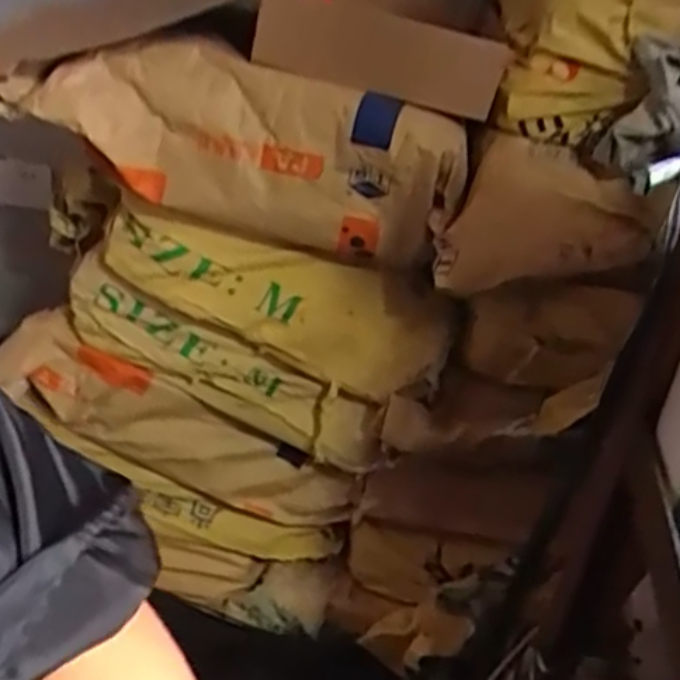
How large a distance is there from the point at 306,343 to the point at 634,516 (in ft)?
1.80

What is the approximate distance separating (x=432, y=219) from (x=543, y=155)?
0.17 metres

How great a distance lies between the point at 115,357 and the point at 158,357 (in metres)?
0.07

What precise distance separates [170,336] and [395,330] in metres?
0.31

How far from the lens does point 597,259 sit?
95.2 centimetres

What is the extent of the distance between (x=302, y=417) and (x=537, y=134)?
46.7 cm

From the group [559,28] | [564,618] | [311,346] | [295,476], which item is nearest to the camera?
[564,618]

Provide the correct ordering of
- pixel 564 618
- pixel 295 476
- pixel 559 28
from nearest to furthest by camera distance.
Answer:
pixel 564 618 → pixel 559 28 → pixel 295 476

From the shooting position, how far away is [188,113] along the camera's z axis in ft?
3.18

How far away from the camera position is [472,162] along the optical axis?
104.8 centimetres

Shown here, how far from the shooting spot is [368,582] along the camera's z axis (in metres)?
1.31

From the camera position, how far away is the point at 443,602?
1.27 meters

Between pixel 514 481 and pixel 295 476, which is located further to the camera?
pixel 295 476

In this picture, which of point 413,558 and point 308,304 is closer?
point 308,304

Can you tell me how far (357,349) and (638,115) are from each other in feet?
1.38

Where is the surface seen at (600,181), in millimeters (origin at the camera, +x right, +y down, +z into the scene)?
(301, -183, 1001)

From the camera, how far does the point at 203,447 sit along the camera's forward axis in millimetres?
1289

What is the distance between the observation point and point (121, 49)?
3.201ft

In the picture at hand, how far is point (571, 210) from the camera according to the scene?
0.98 meters

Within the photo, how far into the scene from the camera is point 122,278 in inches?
44.96

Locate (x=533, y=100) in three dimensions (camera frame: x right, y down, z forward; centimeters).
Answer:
(21.6, -26.8, 97.2)

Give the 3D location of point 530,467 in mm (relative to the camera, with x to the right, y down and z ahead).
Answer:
(248, 166, 1124)

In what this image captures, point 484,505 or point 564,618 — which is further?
point 484,505
